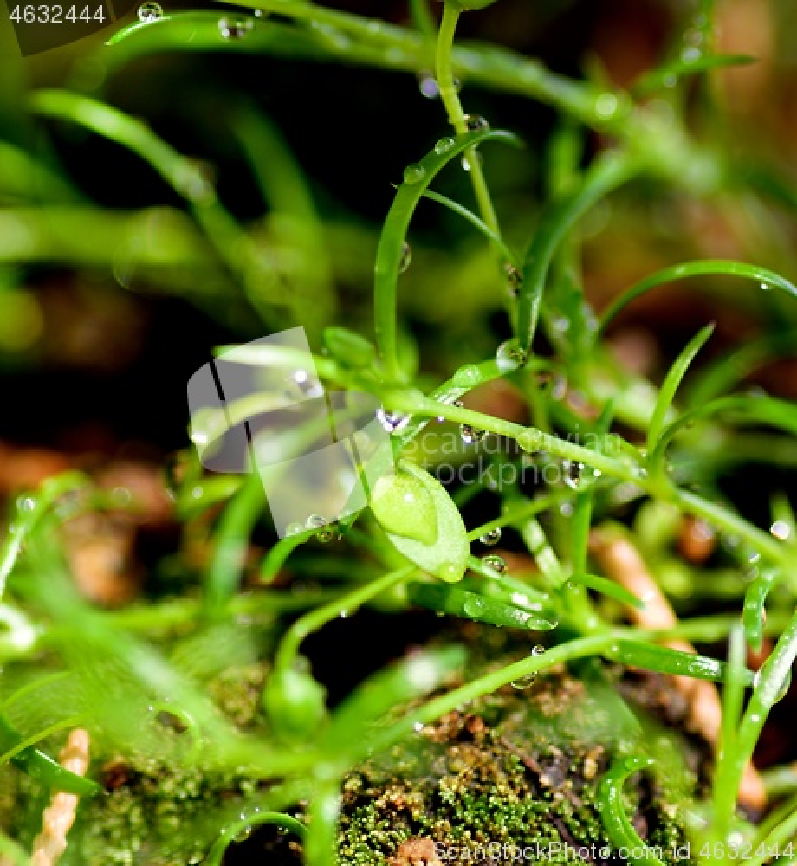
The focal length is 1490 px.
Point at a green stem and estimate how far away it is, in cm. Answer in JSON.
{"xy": [603, 465], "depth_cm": 3.8}
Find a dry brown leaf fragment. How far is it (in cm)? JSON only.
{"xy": [666, 617], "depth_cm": 4.3}
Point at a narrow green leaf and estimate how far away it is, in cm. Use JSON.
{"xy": [399, 234], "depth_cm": 3.8}
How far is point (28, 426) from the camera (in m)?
0.06
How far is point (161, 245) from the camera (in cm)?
5.7
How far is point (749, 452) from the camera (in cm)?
4.9
